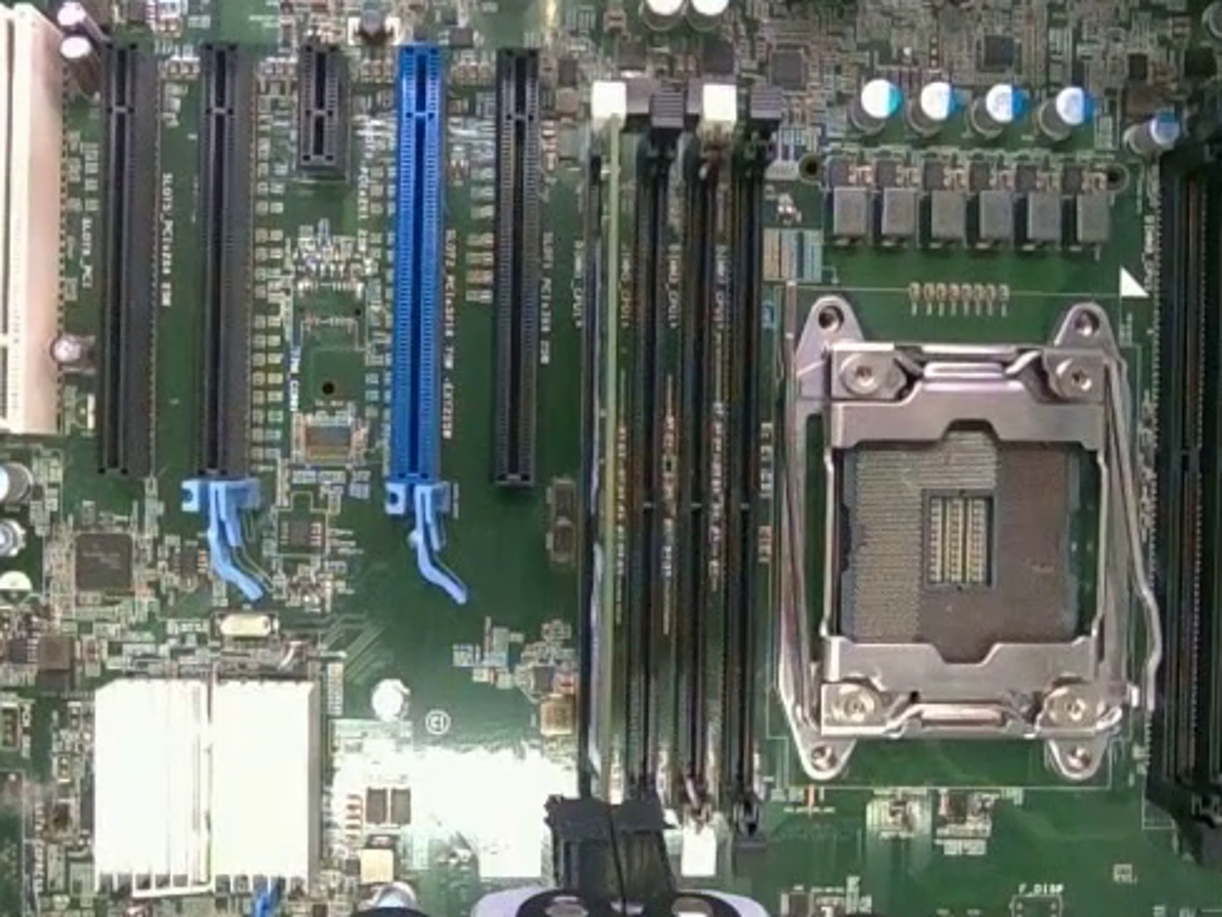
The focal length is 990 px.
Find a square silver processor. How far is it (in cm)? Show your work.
Pixel: (970, 590)
Edge pixels: (968, 734), (972, 346)
Apparent size = √((972 - 968)² + (734 - 346)²) = 388 px
Physical size ≈ 8.2 cm
Distance from the camera = focal length · physical size / apparent size = 990 · 8.2 / 388 = 20.9 cm
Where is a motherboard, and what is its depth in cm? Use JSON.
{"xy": [456, 301], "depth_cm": 21.1}
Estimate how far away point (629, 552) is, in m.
0.21
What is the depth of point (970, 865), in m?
0.21
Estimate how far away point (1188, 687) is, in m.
0.21
